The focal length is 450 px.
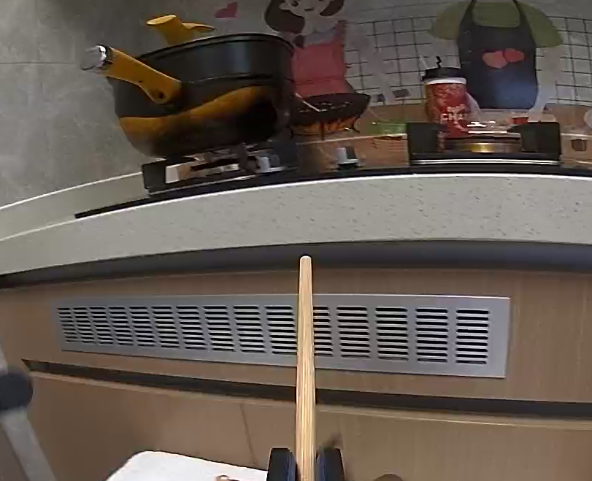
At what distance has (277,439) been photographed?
0.48 m

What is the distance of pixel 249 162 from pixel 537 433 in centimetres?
55.8

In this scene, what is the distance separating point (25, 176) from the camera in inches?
29.76

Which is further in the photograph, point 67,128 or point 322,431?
point 67,128

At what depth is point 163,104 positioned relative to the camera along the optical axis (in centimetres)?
60.5

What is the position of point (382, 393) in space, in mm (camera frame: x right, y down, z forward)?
(89, 154, 434)

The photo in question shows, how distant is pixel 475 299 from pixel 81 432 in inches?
24.99

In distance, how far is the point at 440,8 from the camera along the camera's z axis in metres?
0.81

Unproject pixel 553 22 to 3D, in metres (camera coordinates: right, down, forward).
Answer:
(0.502, -0.476, 0.730)

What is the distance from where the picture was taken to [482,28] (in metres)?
0.79

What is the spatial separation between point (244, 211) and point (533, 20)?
2.497 ft

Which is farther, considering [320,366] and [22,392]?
[320,366]

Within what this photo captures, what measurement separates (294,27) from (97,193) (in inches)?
22.08

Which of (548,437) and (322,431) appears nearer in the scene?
(548,437)

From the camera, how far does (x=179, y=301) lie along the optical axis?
1.602ft

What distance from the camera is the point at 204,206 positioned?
42.0 cm

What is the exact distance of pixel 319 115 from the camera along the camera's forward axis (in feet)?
3.15

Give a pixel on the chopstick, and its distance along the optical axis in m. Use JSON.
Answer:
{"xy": [306, 361], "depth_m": 0.145}
